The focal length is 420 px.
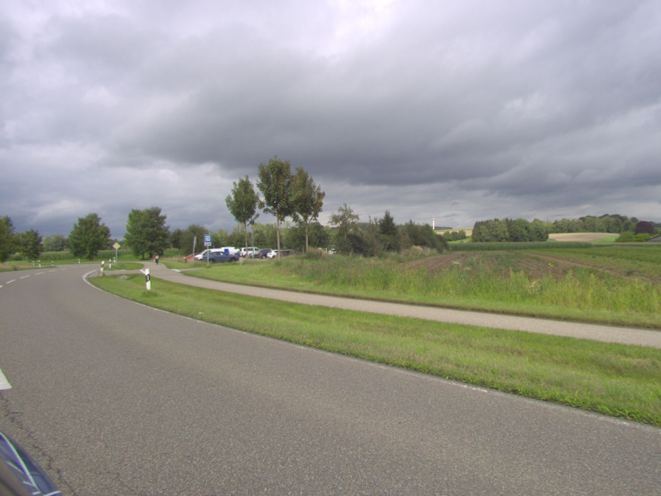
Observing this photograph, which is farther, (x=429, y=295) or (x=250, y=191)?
(x=250, y=191)

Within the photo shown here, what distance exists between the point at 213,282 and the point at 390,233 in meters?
35.7

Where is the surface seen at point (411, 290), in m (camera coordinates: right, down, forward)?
(3.03, 1.54, 15.58)

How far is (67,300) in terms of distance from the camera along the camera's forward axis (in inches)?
618

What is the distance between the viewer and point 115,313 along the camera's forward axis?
1184 cm

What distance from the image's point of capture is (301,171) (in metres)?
35.2

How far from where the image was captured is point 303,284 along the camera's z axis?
68.2 ft

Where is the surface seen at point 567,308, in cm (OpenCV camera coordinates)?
(623, 153, 1078)

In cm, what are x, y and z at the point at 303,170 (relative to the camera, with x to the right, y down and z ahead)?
(-221, -634, 3538)

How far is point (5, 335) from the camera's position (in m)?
8.53

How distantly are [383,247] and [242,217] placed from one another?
21.2 m

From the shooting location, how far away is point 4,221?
64644 mm

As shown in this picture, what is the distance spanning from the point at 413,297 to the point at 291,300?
432cm

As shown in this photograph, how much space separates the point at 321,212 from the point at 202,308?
23542 mm

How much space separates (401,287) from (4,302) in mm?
13765

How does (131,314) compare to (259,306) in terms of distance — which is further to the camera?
(259,306)

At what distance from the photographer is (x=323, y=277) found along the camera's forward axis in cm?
1929

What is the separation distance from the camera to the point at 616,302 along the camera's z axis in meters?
10.3

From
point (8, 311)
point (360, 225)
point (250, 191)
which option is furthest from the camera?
point (360, 225)

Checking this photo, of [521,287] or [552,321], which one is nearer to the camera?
[552,321]

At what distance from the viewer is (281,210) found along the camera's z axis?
27.6 metres

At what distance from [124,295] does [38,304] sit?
2.94m

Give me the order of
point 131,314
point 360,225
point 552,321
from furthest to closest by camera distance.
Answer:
point 360,225 > point 131,314 > point 552,321
